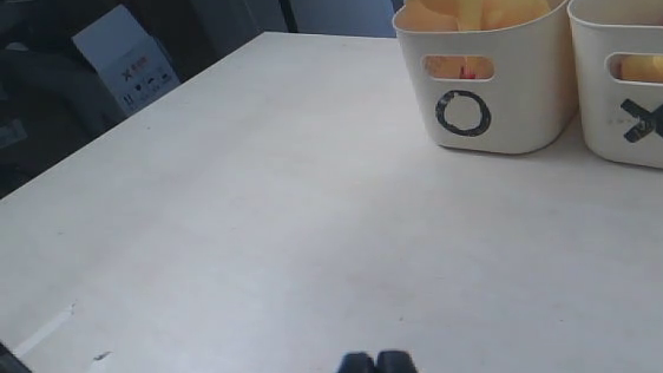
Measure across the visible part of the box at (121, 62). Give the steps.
Actual size ≈ 19.8 cm
Edges: (100, 78), (154, 40)
Size in the image = √((154 - 100)² + (78 - 40)²) = 66 px
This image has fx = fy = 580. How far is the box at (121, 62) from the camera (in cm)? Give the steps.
Distance from the camera = focal length · actual size / size in the image = 580 · 19.8 / 66 = 174.0 cm
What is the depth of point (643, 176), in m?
0.536
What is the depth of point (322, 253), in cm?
57.9
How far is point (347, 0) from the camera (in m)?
1.492
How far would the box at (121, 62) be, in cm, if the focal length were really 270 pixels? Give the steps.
Distance from the camera = focal length · actual size / size in the image = 270 · 19.8 / 66 = 81.0 cm
